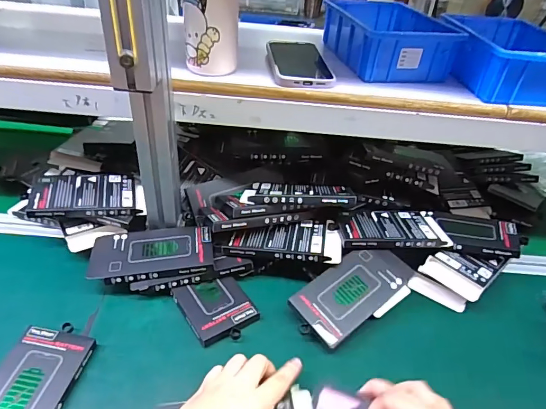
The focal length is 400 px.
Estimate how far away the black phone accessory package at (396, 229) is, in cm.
57.2
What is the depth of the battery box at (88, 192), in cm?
56.4
